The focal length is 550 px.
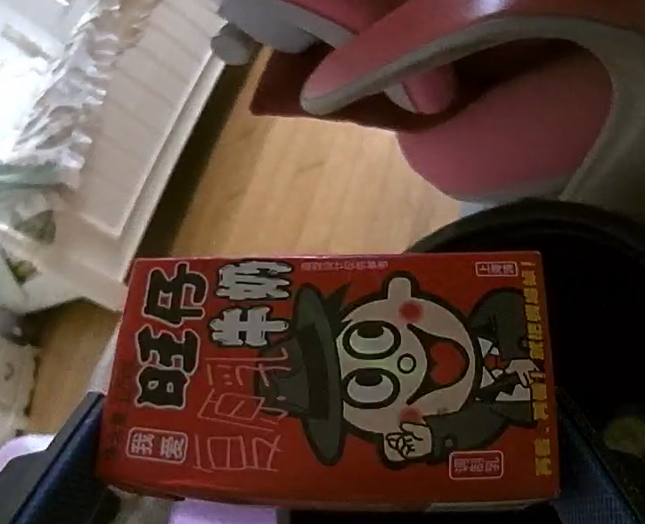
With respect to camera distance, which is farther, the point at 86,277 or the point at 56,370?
the point at 56,370

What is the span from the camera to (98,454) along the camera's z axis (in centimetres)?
9.9

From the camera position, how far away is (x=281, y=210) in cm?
153.4

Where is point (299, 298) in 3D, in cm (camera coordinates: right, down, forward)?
(-0.5, 0.7, 11.2)

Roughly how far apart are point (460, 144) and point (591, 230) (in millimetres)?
207

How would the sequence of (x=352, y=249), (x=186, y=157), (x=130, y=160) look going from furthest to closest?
1. (x=186, y=157)
2. (x=130, y=160)
3. (x=352, y=249)

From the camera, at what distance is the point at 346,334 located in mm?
108

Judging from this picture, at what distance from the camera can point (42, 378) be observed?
2630 mm

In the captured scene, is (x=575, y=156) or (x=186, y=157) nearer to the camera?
(x=575, y=156)

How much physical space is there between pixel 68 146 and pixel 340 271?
177.4cm

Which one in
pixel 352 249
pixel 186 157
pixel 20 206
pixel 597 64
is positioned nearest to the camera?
pixel 597 64

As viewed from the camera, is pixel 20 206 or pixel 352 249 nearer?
pixel 352 249

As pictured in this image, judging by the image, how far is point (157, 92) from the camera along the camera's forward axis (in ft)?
6.435

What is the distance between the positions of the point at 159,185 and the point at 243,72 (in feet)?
2.503

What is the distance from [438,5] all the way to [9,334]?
3.235m

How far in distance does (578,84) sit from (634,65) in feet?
0.440

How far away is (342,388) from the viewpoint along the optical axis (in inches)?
4.08

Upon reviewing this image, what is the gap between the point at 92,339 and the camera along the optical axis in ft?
7.345

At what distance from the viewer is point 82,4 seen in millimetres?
3533

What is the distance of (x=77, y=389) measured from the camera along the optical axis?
212.4 cm

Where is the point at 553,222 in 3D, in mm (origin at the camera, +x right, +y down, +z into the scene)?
(130, -22, 291)

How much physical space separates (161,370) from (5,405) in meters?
2.934

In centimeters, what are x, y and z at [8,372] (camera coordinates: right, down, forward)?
(-170.4, 60.4, 261.0)
